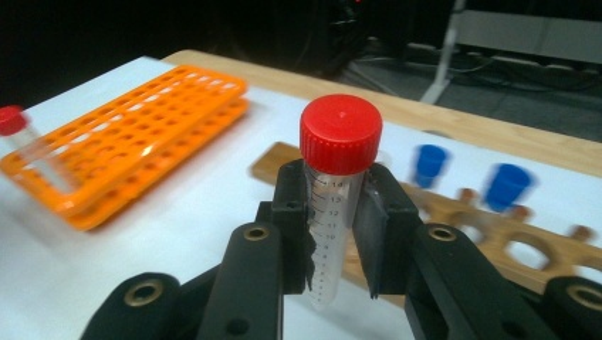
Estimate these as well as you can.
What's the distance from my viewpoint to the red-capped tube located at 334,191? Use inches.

Around 3.0 in.

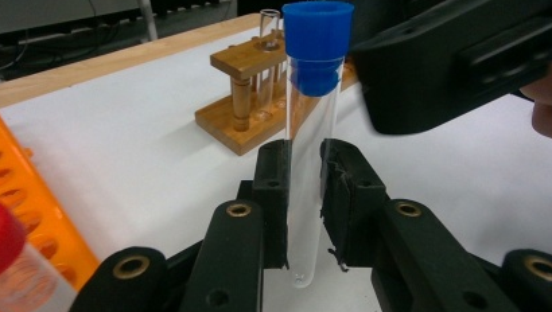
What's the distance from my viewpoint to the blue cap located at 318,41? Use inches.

Around 2.2 in.

